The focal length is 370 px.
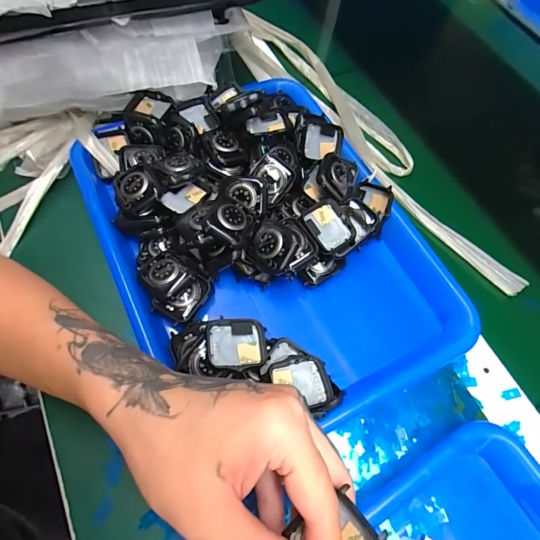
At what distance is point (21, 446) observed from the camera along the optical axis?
1.284ft

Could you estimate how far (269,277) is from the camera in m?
0.32

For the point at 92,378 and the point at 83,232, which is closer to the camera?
the point at 92,378

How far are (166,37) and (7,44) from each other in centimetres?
12.2

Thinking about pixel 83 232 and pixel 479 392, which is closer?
pixel 479 392

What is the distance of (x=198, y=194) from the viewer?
33.6 cm

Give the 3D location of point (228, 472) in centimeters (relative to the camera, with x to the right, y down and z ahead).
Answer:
(-1.8, 8.7, 15.9)

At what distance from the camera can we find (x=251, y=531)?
0.16 meters

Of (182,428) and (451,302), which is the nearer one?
(182,428)

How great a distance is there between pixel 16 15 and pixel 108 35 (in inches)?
2.60

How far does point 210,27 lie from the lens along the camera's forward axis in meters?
0.33

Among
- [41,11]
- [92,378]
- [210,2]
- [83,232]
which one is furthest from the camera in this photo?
[83,232]

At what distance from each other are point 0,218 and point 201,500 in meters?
0.33

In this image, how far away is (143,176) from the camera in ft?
1.05

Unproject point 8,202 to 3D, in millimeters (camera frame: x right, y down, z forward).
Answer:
(-243, -63, 345)

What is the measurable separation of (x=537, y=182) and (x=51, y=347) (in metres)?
0.92

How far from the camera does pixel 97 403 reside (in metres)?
0.18

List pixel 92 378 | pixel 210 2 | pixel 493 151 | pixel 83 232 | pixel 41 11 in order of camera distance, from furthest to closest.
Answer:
pixel 493 151 > pixel 83 232 > pixel 210 2 > pixel 41 11 > pixel 92 378

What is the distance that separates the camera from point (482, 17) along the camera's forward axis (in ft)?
2.17

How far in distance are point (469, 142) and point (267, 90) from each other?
0.64 metres

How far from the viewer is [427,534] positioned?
25.2cm

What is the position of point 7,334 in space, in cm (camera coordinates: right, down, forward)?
(-15.7, 3.8, 22.3)

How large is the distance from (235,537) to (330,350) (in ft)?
0.57
